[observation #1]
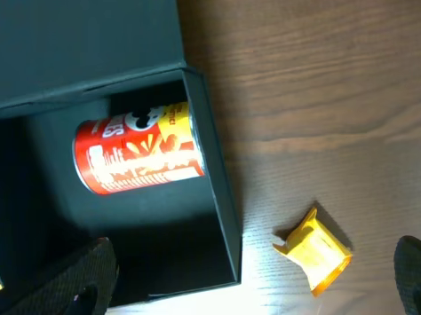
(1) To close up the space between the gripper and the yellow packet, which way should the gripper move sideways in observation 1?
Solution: right
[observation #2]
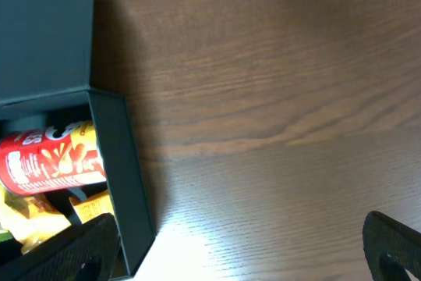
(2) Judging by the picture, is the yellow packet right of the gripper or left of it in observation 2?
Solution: left
